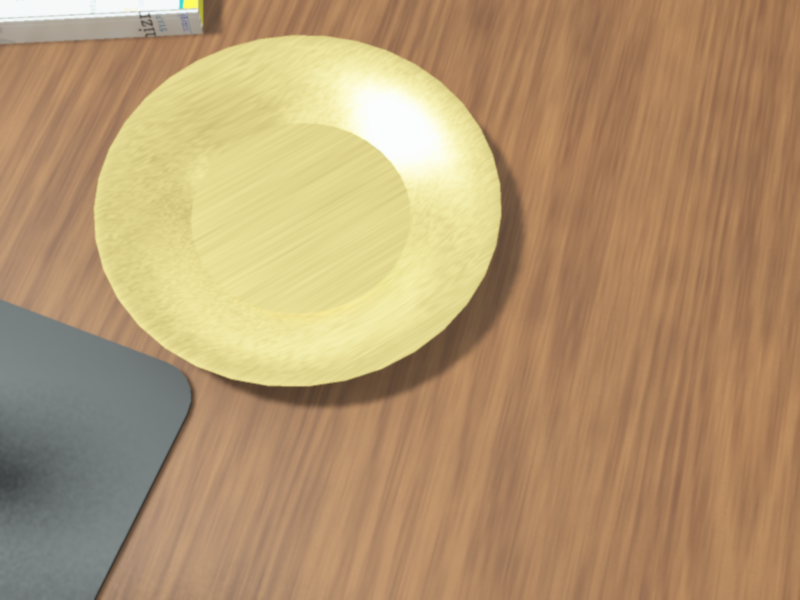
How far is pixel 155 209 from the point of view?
370 millimetres

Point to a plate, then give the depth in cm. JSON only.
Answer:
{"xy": [297, 210], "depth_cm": 37.8}

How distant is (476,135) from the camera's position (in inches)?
14.91

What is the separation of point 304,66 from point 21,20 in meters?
0.112

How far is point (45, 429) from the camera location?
343mm

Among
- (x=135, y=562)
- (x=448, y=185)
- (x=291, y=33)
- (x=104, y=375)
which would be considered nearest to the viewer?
(x=135, y=562)

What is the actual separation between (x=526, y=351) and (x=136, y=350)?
13.5 cm

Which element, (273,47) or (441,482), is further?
(273,47)

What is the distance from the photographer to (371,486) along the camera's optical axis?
339 millimetres

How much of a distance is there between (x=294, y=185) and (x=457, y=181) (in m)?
0.060

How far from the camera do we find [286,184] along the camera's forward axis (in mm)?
383

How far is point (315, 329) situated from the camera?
35.3 centimetres

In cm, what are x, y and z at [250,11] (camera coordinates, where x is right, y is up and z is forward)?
(-6.1, 11.8, 42.2)

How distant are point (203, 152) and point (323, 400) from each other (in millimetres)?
106

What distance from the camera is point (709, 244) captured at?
380mm

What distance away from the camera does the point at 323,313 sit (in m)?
0.360

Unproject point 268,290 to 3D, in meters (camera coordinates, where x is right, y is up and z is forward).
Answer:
(-0.046, 0.003, 0.364)

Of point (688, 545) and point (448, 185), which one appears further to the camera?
point (448, 185)
